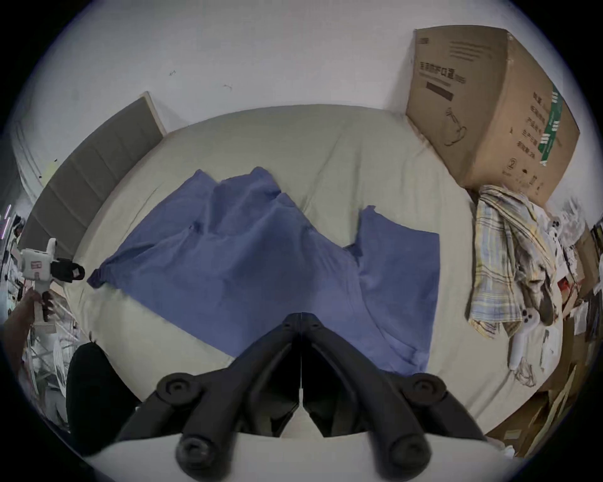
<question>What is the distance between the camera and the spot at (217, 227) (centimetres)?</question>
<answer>31.2 centimetres</answer>
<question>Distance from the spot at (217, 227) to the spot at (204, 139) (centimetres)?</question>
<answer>53.8 centimetres</answer>
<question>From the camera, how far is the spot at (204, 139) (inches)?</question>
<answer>23.1 inches</answer>
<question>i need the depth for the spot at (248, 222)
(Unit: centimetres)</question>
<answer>31.1 centimetres</answer>
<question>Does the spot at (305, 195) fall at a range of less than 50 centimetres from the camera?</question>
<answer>yes</answer>
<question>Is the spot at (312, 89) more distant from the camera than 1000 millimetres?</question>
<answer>no</answer>
